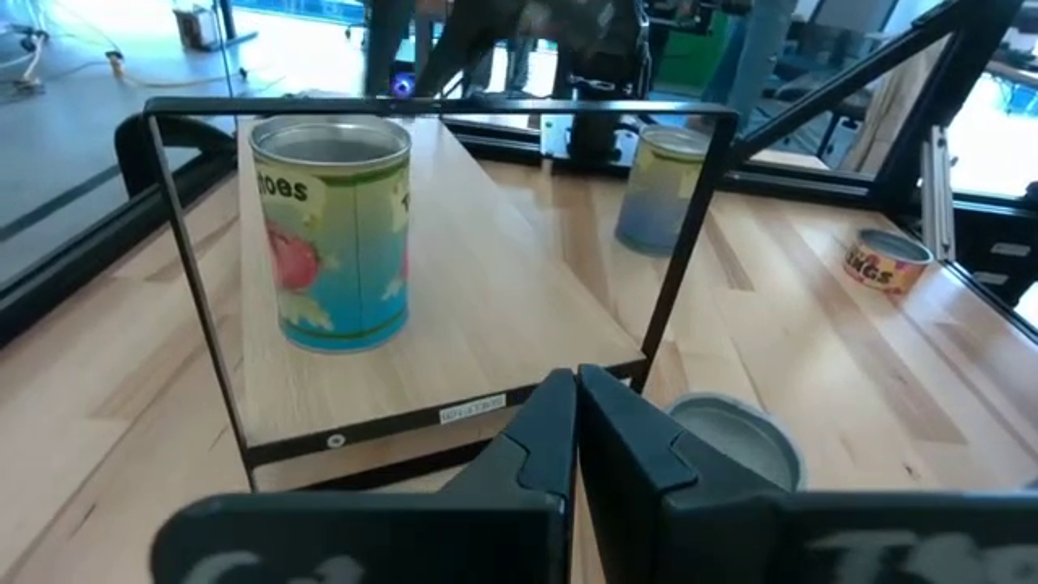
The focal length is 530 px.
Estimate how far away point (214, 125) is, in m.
0.486
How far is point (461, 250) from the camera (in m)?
0.352
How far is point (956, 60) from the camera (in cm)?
52.9
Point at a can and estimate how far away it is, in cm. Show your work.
Position in the image: (333, 159)
Edge pixels: (266, 233), (406, 233)
Span in the image = 406 - 266 = 140 px
Real span: about 5.9 cm
Depth = focal length * real span / span in the image = 530 * 5.9 / 140 = 22.3 cm
